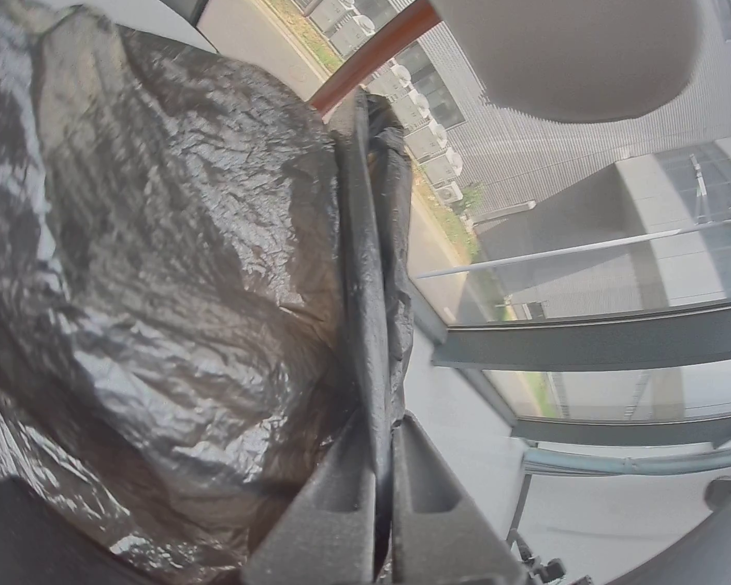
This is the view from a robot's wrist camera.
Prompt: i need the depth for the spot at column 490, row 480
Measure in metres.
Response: 1.619 metres

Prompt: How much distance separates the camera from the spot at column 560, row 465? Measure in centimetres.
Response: 190.2 centimetres

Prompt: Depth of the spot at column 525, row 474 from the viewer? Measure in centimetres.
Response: 216.5 centimetres

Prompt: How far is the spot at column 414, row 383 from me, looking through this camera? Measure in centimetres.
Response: 104.9 centimetres

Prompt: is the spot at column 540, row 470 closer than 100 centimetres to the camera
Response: No

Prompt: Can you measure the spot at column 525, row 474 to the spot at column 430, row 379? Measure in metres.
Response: 2.215 metres

